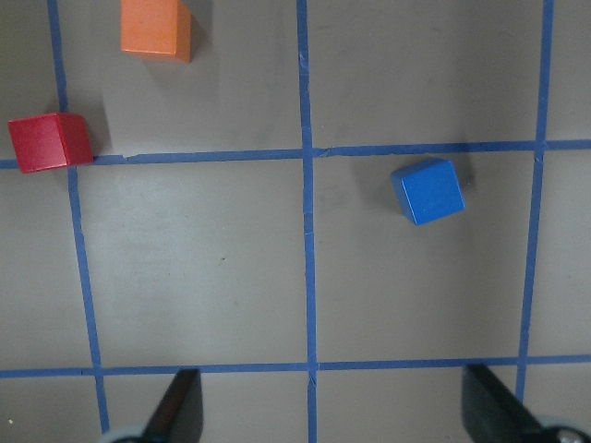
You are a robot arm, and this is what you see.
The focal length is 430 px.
[request] If a spotlight sweeping sideways lit the red block at (50, 140) first and then the blue block at (428, 189), which way was it moving, right or left?
Options: right | left
[reply] right
[request] Which arrow key, left or right, moves a cursor on this image from the red block at (50, 140) toward the blue block at (428, 189)?
Options: left | right
[reply] right
